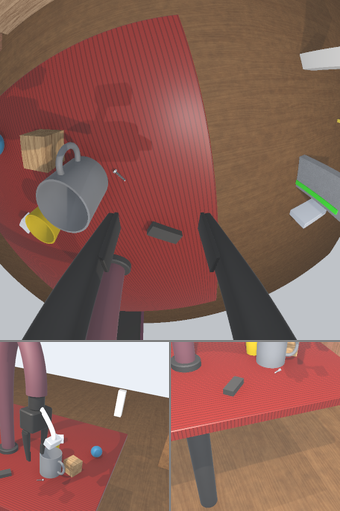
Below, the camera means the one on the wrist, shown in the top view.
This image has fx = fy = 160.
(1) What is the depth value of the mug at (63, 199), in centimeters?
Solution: It's roughly 24.0 centimeters from the lens.
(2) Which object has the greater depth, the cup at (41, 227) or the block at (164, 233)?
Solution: The block.
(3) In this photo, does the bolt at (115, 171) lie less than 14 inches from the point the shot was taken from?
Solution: Yes
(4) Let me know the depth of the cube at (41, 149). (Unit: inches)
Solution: That's 7.2 inches.
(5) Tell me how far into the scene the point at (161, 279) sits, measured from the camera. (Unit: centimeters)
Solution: I'd say 41.6 centimeters.
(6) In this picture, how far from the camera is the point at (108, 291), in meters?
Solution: That's 0.261 meters.
